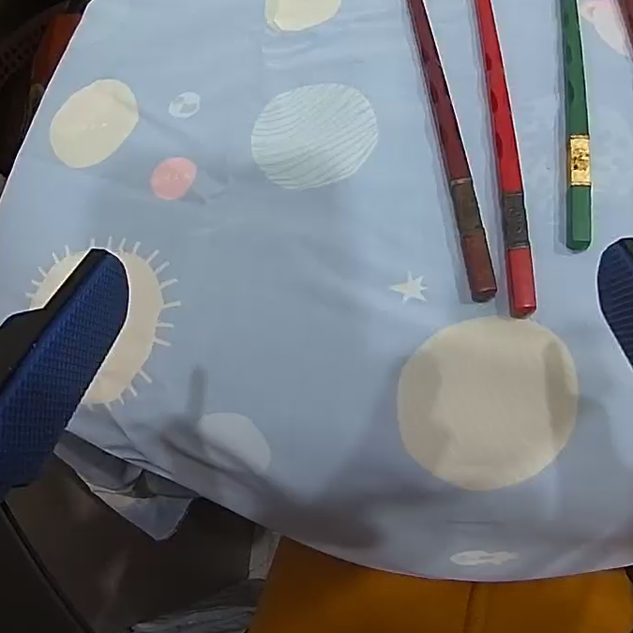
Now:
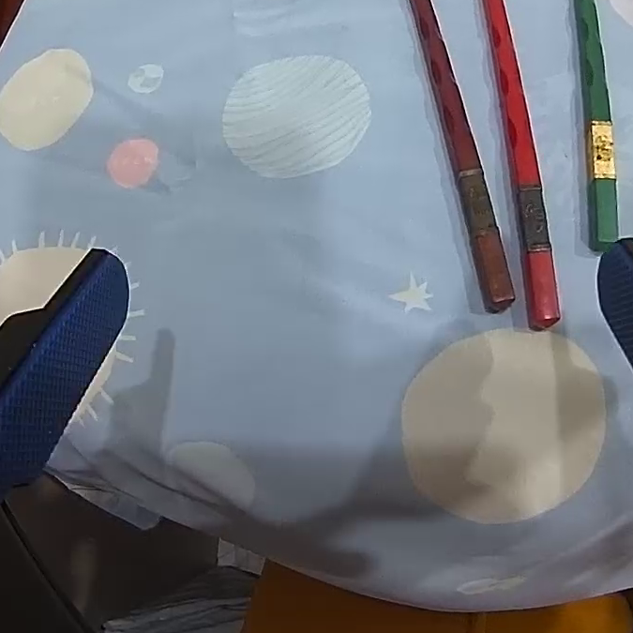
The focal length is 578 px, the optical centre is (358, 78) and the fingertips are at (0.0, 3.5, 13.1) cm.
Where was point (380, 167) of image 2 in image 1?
[386, 181]
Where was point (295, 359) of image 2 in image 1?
[309, 344]
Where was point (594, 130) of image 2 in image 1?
[572, 143]
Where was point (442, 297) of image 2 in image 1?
[435, 289]
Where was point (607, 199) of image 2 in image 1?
[581, 203]
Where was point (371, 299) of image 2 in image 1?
[374, 292]
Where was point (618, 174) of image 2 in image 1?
[594, 182]
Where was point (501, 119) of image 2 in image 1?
[490, 135]
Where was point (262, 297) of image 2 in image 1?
[282, 291]
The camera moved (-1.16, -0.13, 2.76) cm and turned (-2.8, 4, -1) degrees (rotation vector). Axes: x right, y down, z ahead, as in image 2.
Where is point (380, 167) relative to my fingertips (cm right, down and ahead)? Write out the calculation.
Match in image 1: (386, 181)
Lens distortion: small
Corrected for the turn = (386, 181) rotated by (2.8, -4, 1) degrees = (344, 152)
Shift in x = 344 - 380 = -36 px
Pixels from centre = 344 - 358 = -14 px
Depth = (focal length * move right - pixels from centre * move ahead) / shift = (578 * (-1.16) - (-14) * 2.76) / (-36) = (-670.48 - (-38.64)) / (-36) = -631.84 / (-36) = 17.6 cm
Right of the camera = (x - centre x) * depth / focal length = (380 - 358) * 17.6 / 578 = 0.7 cm
Down from the camera = (y - centre y) * depth / focal length = (167 - 78) * 17.6 / 578 = 2.7 cm
From the fingertips = (right, down, depth) - fingertips = (0.7, 2.7, 17.6) - (0.0, 3.5, 13.1) = (0.7, -0.8, 4.5) cm
Between the fingers? no
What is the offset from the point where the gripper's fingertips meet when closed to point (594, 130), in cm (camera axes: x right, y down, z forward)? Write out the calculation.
Match in image 1: (572, 143)
Lens distortion: large, but it has little effect on this depth
Corrected for the turn = (572, 143) rotated by (2.8, -4, 1) degrees = (525, 117)
Shift in x = 525 - 594 = -69 px
Pixels from centre = 525 - 358 = 167 px
Depth = (focal length * move right - pixels from centre * move ahead) / shift = (578 * (-1.16) - 167 * 2.76) / (-69) = (-670.48 - 460.92) / (-69) = -1131.4 / (-69) = 16.4 cm
Right of the camera: about 7.1 cm
Down from the camera: about 1.6 cm
From the fingertips = (right, down, depth) - fingertips = (7.1, 1.6, 16.4) - (0.0, 3.5, 13.1) = (7.1, -1.9, 3.3) cm
Between the fingers? no
